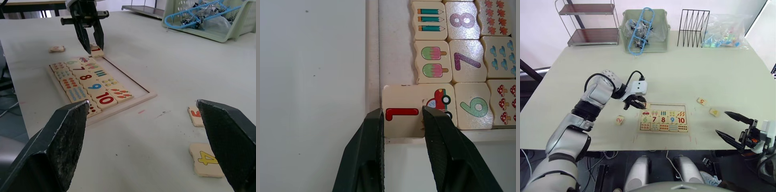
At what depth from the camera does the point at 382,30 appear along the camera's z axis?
0.422 feet

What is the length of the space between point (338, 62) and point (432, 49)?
0.07m

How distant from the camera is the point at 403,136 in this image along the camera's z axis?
9.5 centimetres

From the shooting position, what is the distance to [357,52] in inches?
4.92

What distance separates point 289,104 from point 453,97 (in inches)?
4.86

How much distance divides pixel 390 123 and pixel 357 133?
0.03 meters

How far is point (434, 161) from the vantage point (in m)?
0.08

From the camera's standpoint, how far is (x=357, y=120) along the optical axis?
4.58 inches

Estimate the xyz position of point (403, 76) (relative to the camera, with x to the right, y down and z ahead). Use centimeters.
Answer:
(1.2, -1.5, 12.2)

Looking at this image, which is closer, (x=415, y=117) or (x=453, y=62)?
(x=415, y=117)

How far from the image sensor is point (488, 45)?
5.04 inches

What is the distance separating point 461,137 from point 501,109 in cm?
7.8

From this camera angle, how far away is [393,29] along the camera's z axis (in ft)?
0.42

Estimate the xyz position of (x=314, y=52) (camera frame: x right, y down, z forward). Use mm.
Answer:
(-58, -34, 124)

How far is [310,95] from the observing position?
0.387ft

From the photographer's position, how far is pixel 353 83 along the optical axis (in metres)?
0.12

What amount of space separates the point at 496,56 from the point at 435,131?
9.7cm

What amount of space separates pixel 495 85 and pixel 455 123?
0.04 meters

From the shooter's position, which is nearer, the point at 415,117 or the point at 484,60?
the point at 415,117

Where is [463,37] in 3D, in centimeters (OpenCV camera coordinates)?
(6.2, -4.7, 12.7)

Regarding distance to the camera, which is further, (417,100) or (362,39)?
(362,39)
